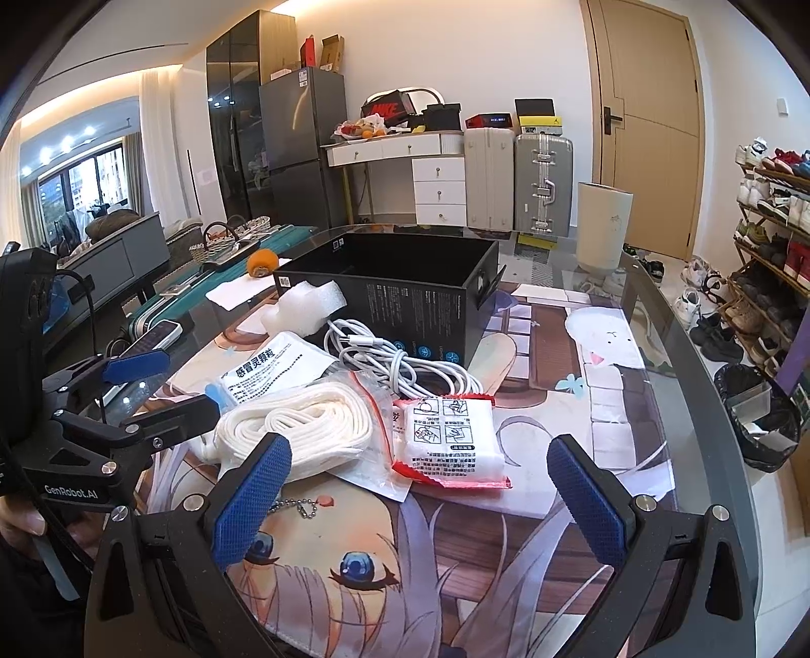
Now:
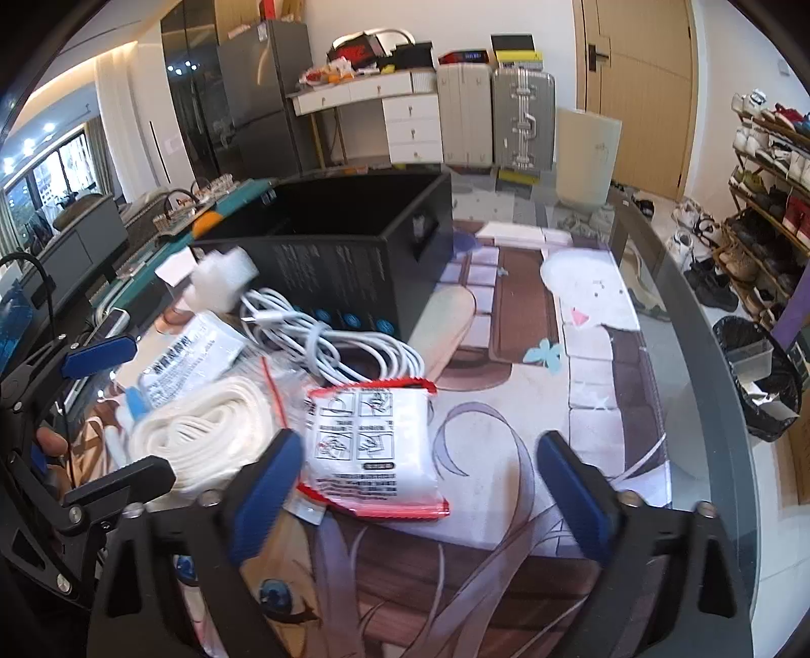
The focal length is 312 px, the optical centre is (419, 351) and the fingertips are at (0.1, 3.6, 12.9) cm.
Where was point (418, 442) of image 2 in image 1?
[489, 434]
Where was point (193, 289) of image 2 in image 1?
[276, 311]
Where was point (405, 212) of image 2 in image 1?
[474, 270]
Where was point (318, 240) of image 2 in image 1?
[409, 283]
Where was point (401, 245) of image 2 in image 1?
[471, 295]
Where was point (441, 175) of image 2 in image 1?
[494, 242]
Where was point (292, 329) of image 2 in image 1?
[376, 353]
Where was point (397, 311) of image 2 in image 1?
[465, 345]
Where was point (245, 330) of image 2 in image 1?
[332, 349]
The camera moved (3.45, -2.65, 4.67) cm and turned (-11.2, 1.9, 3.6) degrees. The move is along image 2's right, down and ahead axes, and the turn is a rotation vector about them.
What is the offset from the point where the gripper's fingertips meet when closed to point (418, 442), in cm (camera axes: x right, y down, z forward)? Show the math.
Same point in image 1: (489, 434)
Lens distortion: small
Corrected for the turn = (489, 434) rotated by (11.2, -1.9, -3.6) degrees = (479, 367)
Disparity in y = 367 - 442 = -75 px
Pixels from centre = 367 - 351 = 16 px
Depth = (focal length * move down - pixels from centre * move ahead) / disparity = (312 * (-2.65) - 16 * 4.67) / (-75) = (-826.8 - 74.72) / (-75) = -901.52 / (-75) = 12.0 cm
Right of the camera = (x - centre x) * depth / focal length = (418 - 419) * 12.0 / 312 = 0.0 cm
Down from the camera = (y - centre y) * depth / focal length = (442 - 351) * 12.0 / 312 = 3.5 cm
Offset = (right, down, depth) - fingertips = (0.0, 3.5, 12.0) - (0.1, 3.6, 12.9) = (-0.1, -0.1, -0.9) cm
Between the fingers? yes
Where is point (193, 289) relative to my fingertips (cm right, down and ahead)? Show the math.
Same point in image 1: (276, 311)
Lens distortion: too large to triangulate
Depth: about 18.9 cm
Right of the camera: about -17.3 cm
Down from the camera: about -4.8 cm
Offset = (right, down, depth) - fingertips = (-17.3, -4.8, 18.9) - (0.1, 3.6, 12.9) = (-17.4, -8.4, 6.0) cm
Between the fingers? no
